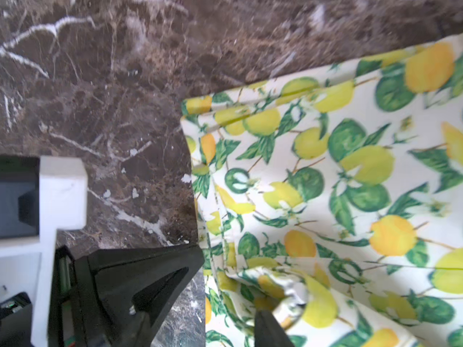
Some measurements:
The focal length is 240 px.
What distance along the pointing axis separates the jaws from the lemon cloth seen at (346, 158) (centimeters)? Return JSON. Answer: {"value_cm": 8.1}
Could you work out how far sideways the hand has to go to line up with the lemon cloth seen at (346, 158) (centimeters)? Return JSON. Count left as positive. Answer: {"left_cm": -8.9}
